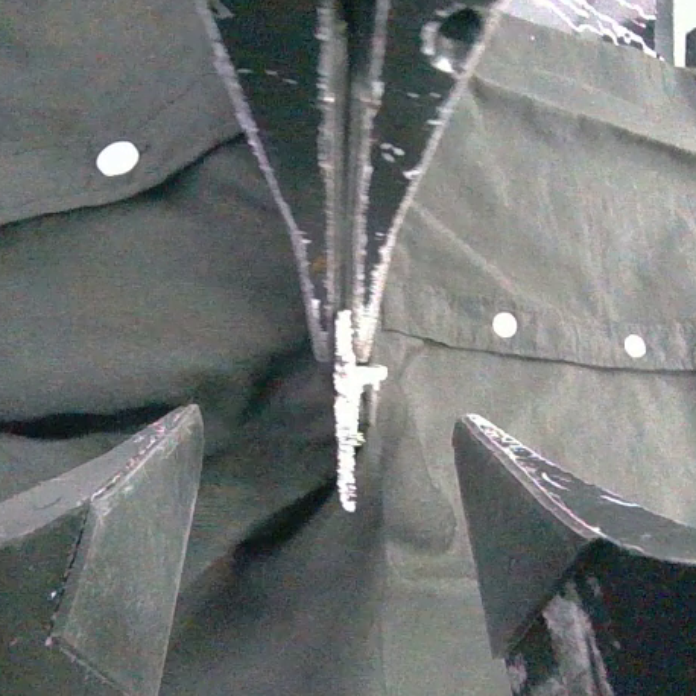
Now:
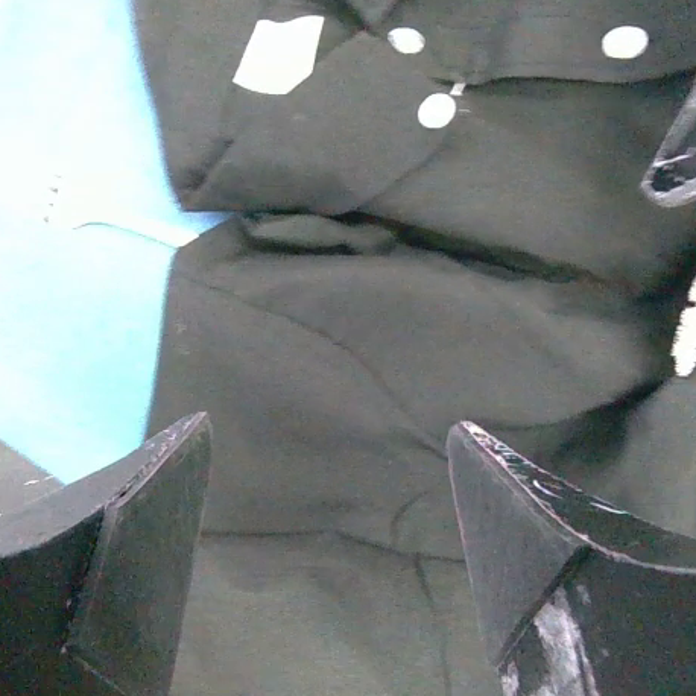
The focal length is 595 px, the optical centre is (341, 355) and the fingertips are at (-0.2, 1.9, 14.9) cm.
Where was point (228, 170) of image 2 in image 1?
out of view
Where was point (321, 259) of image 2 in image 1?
out of view
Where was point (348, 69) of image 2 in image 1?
out of view
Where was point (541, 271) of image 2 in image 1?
[94, 424]
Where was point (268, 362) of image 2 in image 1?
out of view
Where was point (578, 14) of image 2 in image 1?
[63, 141]
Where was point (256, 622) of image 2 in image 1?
out of view
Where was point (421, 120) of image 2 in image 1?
out of view
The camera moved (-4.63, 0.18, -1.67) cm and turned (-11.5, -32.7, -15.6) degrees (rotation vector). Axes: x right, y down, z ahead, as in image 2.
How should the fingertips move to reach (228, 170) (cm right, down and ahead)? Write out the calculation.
In image 1: out of view, so can't triangulate
Estimated depth ≈ 22.3 cm
Right of the camera = (x - centre x) * depth / focal length = (228 - 341) * 22.3 / 595 = -4.2 cm
Down from the camera = (y - centre y) * depth / focal length = (170 - 355) * 22.3 / 595 = -6.9 cm
Offset = (right, down, depth) - fingertips = (-4.2, -6.9, 22.3) - (-0.2, 1.9, 14.9) = (-4.0, -8.8, 7.4) cm
If I closed now, would that point be between the fingertips? no
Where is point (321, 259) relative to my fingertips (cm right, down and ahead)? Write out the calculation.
In image 1: out of view, so can't triangulate
Estimated depth ≈ 23.8 cm
Right of the camera = (x - centre x) * depth / focal length = (321 - 341) * 23.8 / 595 = -0.8 cm
Down from the camera = (y - centre y) * depth / focal length = (259 - 355) * 23.8 / 595 = -3.8 cm
Offset = (right, down, depth) - fingertips = (-0.8, -3.8, 23.8) - (-0.2, 1.9, 14.9) = (-0.6, -5.7, 8.9) cm
If I closed now, would that point be between the fingertips? no
